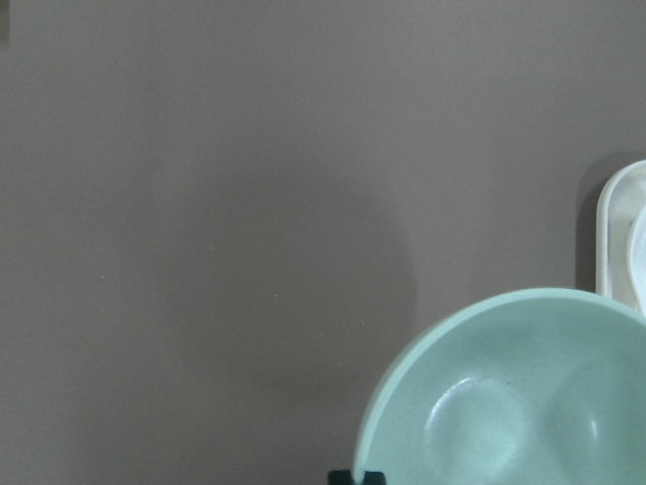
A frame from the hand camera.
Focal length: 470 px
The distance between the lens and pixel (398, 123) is 11 in.
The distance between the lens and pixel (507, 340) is 8 in.
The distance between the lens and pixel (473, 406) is 8 in.
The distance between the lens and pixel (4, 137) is 10 in.
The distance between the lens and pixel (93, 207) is 10 in.
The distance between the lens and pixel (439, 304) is 11 in.
